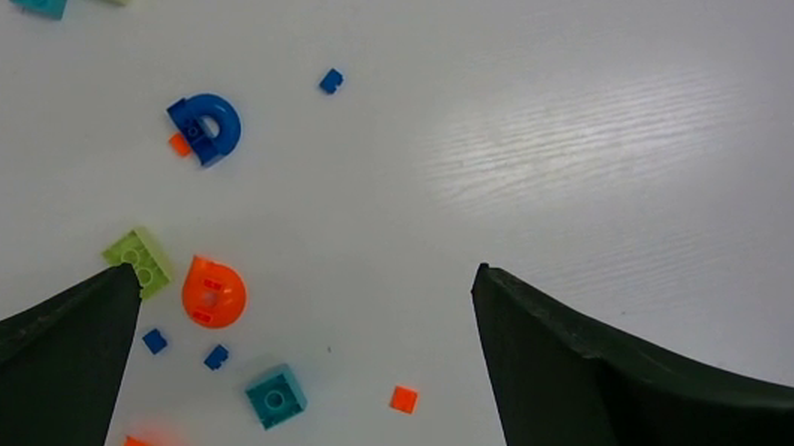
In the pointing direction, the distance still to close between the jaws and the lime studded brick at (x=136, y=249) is 16.1 cm.
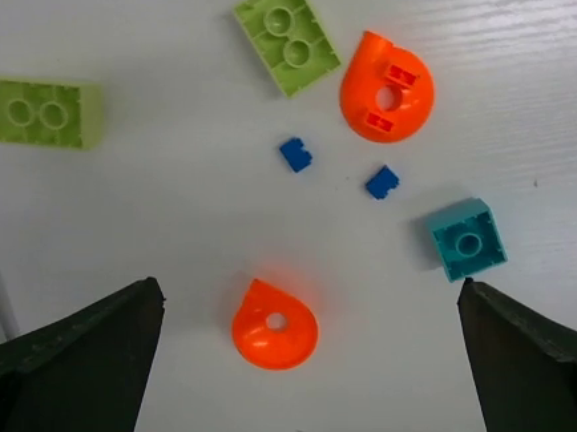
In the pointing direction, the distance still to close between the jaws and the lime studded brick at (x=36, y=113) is 11.9 cm.
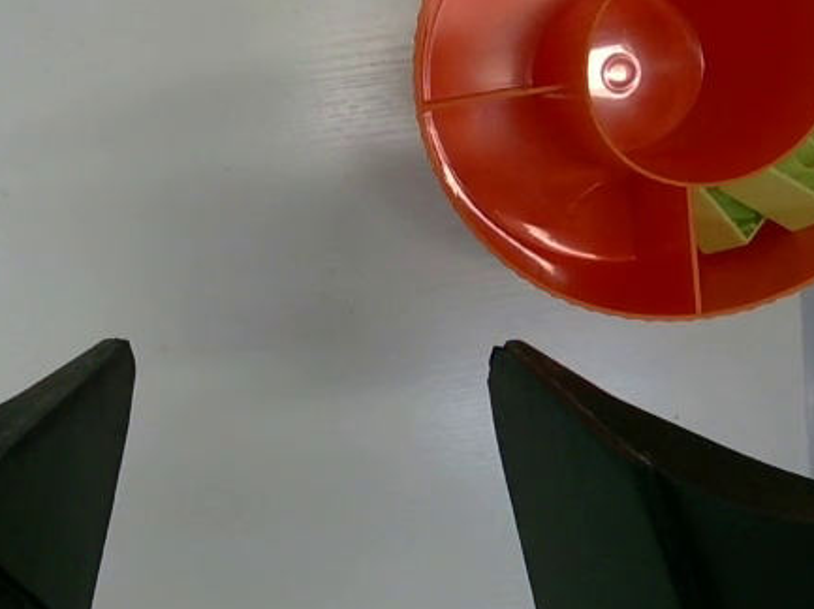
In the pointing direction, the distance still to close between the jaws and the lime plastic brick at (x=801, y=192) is 7.5 cm.
